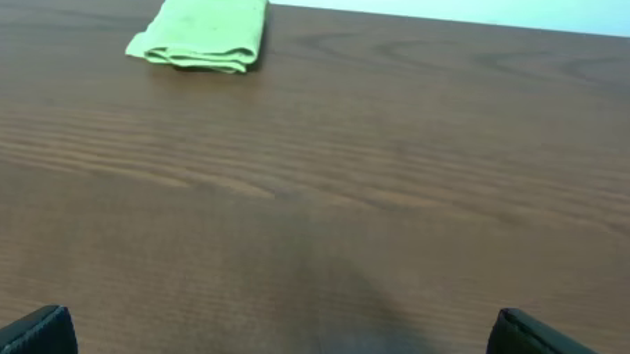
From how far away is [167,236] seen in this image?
0.291 meters

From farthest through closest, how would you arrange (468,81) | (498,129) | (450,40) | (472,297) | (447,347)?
(450,40) > (468,81) > (498,129) > (472,297) > (447,347)

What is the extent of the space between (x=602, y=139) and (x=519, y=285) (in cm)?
20.8

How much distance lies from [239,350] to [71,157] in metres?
0.208

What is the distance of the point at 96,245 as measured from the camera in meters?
0.281

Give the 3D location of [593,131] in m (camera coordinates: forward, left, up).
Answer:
(0.429, -0.253, 0.042)

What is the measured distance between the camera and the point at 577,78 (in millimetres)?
502

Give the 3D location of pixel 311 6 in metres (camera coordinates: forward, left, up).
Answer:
(0.605, 0.005, 0.230)

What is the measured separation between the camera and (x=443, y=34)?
0.560 meters

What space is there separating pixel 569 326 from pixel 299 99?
275 millimetres

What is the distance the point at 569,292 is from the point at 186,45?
376 millimetres

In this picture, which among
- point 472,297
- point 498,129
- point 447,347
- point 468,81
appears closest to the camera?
point 447,347

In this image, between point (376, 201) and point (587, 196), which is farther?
point (587, 196)

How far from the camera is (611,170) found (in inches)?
15.32

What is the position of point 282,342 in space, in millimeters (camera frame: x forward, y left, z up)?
(248, 18, -91)

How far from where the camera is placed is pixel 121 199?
312mm

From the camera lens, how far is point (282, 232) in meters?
0.304

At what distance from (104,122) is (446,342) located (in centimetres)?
31.0

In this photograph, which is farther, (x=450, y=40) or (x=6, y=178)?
(x=450, y=40)

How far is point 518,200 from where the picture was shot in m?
0.351

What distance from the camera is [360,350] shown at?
0.249 meters

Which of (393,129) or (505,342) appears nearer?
(505,342)

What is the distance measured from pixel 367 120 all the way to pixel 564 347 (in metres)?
0.341
